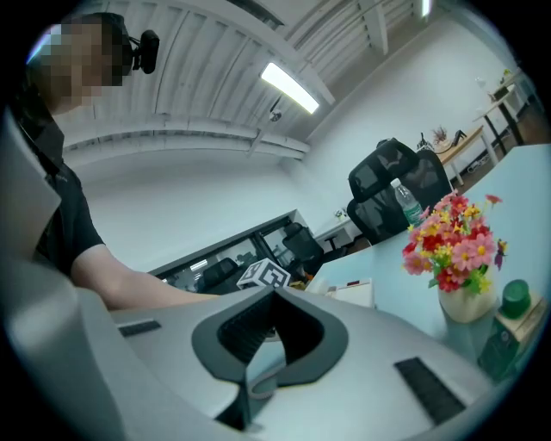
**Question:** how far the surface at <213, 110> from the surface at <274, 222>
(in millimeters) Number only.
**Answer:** 1954

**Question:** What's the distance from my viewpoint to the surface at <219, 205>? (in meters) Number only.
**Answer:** 1.618

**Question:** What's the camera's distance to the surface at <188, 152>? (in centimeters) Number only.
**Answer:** 170.7

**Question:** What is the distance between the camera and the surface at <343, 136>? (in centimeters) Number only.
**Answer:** 211.0

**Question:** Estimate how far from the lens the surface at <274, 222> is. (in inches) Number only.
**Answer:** 87.9

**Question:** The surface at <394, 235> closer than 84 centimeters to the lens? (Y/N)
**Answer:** Y

